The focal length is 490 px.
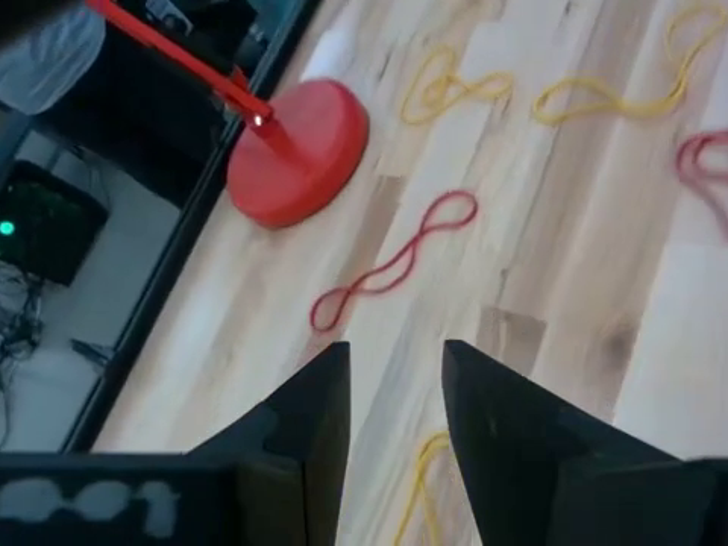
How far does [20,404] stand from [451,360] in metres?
2.96

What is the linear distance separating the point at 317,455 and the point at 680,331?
23.7 cm

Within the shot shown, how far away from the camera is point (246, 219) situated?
1.544 feet

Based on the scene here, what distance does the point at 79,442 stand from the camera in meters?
0.45

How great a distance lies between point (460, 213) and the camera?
0.34 m

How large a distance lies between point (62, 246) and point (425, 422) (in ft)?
9.39

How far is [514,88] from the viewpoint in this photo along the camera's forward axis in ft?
1.17

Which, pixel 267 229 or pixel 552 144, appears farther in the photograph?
pixel 267 229

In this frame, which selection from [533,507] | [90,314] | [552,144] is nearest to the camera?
[533,507]

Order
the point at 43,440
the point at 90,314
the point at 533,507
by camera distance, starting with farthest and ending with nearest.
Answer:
the point at 90,314
the point at 43,440
the point at 533,507

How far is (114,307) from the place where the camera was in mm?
2287

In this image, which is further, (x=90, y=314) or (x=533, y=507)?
(x=90, y=314)

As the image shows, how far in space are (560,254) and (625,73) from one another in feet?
0.43

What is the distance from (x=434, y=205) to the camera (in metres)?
0.35

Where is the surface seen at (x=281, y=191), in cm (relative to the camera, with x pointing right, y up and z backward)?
(-7.0, 6.8, -41.4)

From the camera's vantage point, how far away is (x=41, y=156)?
9.187 ft

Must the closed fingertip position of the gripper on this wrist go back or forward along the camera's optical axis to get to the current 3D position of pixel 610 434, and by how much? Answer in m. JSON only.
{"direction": "back", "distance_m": 0.044}

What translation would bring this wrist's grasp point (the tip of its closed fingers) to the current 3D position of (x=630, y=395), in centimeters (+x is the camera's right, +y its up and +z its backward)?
(12.1, -3.9, -12.9)

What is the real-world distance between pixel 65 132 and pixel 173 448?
1551 mm

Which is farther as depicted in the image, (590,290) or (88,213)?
(88,213)

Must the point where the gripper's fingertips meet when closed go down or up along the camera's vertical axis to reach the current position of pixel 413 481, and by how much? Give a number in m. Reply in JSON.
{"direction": "down", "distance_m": 0.098}

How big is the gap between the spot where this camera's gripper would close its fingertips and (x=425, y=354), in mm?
203

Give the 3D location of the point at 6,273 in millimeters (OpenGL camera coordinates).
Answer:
(-2066, -4, -2778)

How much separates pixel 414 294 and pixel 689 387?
160 mm

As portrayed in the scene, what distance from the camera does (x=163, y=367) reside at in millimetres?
447

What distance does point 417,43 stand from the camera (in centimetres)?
44.0

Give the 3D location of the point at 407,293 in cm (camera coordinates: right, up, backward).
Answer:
(2.9, -1.4, -33.4)
